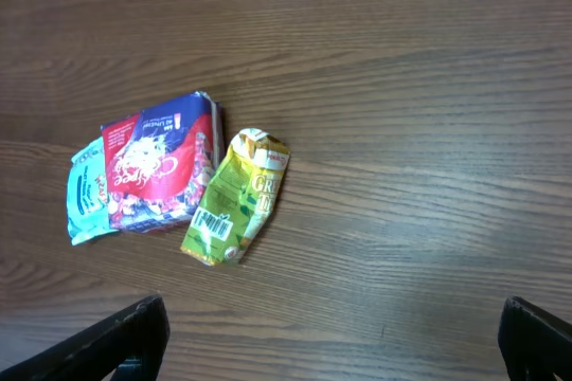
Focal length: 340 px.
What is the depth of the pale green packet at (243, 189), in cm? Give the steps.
Physical size ≈ 13.3 cm
Opposite edges: (205, 263), (272, 136)
Size in the image = sqrt((272 - 205)^2 + (263 - 136)^2) = 144 px
Depth = focal length * physical size / size in the image = 340 * 13.3 / 144 = 31.4 cm
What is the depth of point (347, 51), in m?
0.362
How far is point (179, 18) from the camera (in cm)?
43.7
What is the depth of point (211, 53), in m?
0.414
